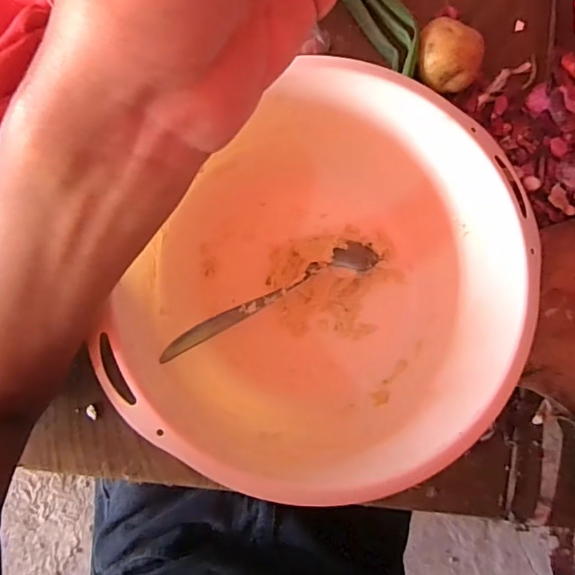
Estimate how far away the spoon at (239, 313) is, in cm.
34.1
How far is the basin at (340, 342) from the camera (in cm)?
33.9
